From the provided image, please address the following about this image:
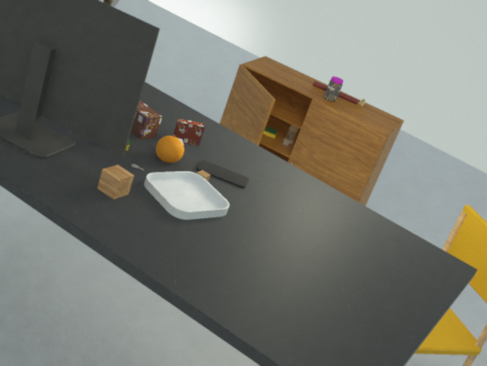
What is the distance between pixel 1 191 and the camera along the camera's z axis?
363.3 cm

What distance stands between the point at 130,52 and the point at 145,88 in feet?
2.74

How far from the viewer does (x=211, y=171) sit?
230.8cm

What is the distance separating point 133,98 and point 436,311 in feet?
3.21

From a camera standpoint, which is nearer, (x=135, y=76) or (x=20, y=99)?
(x=135, y=76)

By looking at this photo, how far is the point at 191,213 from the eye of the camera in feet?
6.62

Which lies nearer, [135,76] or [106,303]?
[135,76]

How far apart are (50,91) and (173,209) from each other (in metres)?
0.47

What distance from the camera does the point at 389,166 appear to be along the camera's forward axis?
565.0 cm

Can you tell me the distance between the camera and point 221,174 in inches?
90.95

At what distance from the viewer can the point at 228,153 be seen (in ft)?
8.17

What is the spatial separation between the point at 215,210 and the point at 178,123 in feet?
1.49

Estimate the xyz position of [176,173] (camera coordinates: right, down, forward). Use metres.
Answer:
(-0.193, -0.028, 2.193)

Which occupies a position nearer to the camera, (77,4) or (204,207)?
(77,4)

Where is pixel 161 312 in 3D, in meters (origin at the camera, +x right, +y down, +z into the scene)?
(-0.347, 0.548, 3.216)

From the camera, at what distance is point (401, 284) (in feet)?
6.87

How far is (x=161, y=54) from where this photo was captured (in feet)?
20.40
